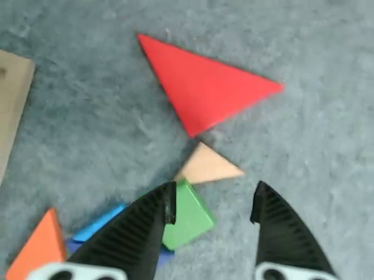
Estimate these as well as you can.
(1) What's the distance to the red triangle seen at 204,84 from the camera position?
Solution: The camera is 16.1cm from the red triangle seen at 204,84.
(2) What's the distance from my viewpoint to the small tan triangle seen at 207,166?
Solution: Approximately 16.4cm.
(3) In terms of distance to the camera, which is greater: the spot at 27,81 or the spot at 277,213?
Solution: The spot at 27,81, by depth.
